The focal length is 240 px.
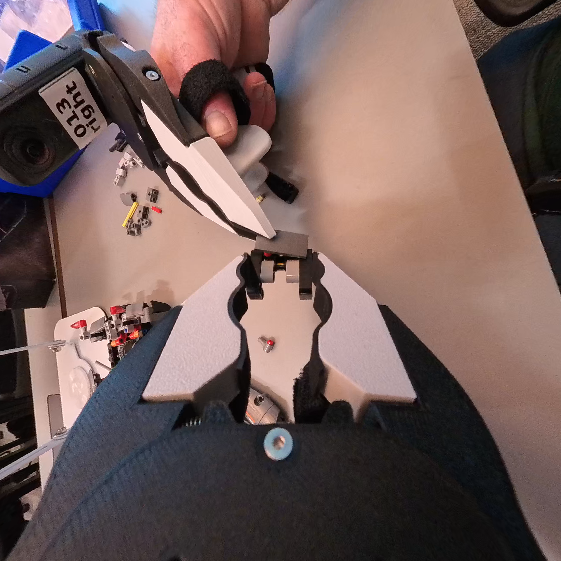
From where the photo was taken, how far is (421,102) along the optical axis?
6.51 inches

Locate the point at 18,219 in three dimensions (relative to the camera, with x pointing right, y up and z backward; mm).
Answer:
(-446, 104, -400)

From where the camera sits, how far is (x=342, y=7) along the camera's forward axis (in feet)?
0.623

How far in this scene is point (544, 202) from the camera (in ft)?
0.467

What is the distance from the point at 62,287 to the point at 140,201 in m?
0.244

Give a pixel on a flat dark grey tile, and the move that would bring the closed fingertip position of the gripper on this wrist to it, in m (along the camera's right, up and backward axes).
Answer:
(285, 244), offset (0.003, 0.007, 0.006)

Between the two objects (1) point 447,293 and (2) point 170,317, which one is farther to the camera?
(1) point 447,293

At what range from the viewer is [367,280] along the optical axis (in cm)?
18.1

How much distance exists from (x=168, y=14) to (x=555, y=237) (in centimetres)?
27.1

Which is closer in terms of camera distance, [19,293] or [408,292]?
[408,292]

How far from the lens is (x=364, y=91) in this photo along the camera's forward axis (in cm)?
18.2

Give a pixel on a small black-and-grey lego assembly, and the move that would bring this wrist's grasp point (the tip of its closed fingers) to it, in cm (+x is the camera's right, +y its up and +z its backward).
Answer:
(294, 272), offset (0.8, -1.0, 1.0)

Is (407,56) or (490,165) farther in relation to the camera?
(407,56)

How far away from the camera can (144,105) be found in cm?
13.0

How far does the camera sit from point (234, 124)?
0.136 meters

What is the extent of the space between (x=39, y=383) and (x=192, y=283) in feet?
1.463

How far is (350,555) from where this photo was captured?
3.6 centimetres

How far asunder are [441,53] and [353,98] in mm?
59

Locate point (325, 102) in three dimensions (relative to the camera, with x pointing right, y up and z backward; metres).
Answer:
(0.038, 0.149, -0.196)
